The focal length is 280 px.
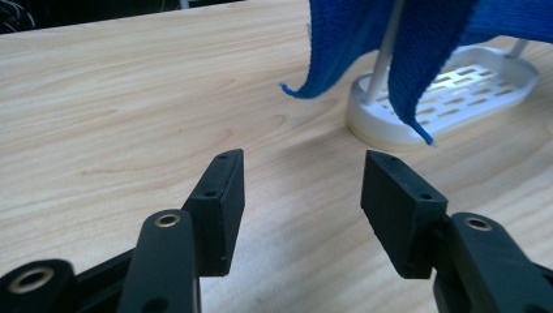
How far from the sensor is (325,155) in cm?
19.4

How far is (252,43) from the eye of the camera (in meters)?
0.300

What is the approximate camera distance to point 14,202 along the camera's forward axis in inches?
6.40

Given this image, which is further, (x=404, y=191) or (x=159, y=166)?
(x=159, y=166)

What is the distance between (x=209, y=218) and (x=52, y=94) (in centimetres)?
24.0

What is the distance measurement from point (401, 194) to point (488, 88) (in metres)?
0.220

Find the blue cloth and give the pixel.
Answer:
[398, 44]

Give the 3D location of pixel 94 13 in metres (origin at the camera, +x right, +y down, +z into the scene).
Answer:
(-0.881, -0.692, 1.356)

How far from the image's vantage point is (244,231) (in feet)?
0.508

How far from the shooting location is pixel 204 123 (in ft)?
0.698

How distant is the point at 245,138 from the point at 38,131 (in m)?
0.150

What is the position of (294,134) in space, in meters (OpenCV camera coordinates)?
(0.013, -0.016, 0.208)

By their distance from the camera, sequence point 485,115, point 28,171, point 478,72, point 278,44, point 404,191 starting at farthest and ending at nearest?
point 278,44 → point 478,72 → point 485,115 → point 28,171 → point 404,191

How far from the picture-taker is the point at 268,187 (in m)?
0.175

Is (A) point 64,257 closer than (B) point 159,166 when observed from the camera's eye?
Yes

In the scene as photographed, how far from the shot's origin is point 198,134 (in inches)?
8.06

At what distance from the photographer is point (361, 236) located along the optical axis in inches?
6.10

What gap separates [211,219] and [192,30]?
0.300m
